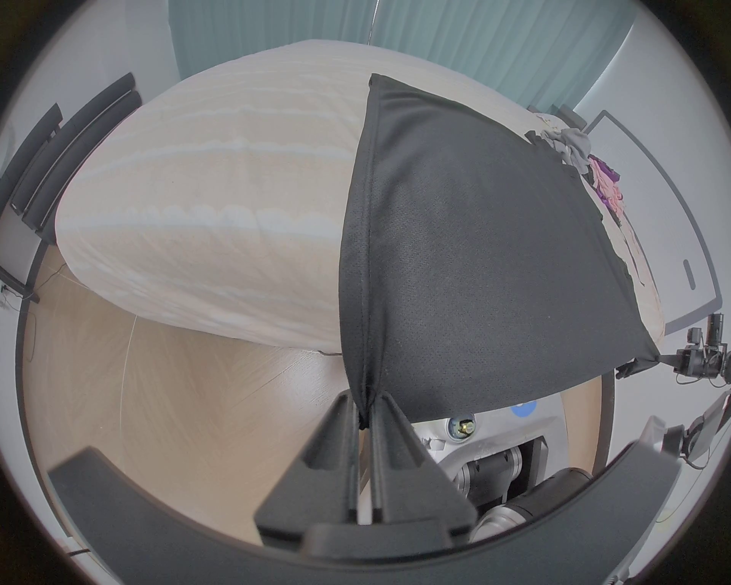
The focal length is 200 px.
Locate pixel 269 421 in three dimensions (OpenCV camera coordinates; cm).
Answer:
(-23.9, 32.1, 41.5)

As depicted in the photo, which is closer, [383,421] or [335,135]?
[383,421]

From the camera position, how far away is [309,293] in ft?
0.510

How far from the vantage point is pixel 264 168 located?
0.127 meters

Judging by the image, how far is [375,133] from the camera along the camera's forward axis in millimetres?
163

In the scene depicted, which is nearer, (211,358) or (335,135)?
(335,135)

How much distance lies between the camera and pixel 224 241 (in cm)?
12.0

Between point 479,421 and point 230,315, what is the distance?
37.1 centimetres

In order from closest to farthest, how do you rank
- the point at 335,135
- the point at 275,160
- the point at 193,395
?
the point at 275,160 < the point at 335,135 < the point at 193,395

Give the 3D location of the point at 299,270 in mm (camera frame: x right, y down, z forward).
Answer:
(-47, -16, 136)

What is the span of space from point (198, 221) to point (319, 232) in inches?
3.61

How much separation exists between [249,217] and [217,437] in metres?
0.577

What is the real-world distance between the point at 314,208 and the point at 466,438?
343mm

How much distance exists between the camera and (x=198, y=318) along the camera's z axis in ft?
0.764

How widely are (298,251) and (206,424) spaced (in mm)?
576

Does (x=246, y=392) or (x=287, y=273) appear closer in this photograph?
(x=287, y=273)

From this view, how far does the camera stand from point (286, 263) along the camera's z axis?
13.2 cm

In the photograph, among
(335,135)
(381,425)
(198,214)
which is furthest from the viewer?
(335,135)

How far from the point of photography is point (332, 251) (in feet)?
0.421

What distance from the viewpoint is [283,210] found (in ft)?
0.395

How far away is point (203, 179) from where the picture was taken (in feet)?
0.374

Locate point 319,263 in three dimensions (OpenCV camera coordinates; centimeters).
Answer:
(-3.1, -2.0, 13.2)

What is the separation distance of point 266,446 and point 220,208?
21.43 inches
